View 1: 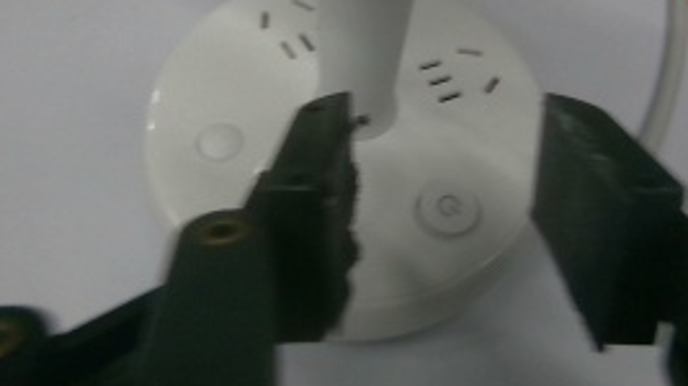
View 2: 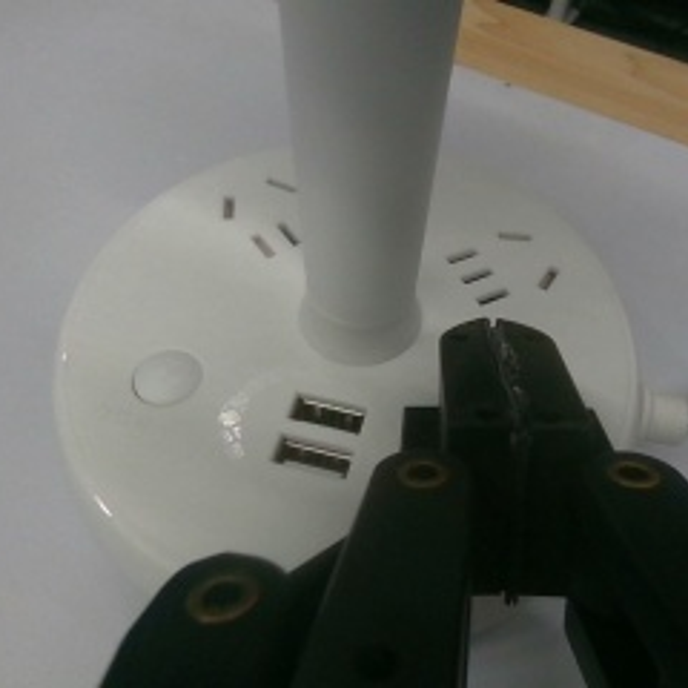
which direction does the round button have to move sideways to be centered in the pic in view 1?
left
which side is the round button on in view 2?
left
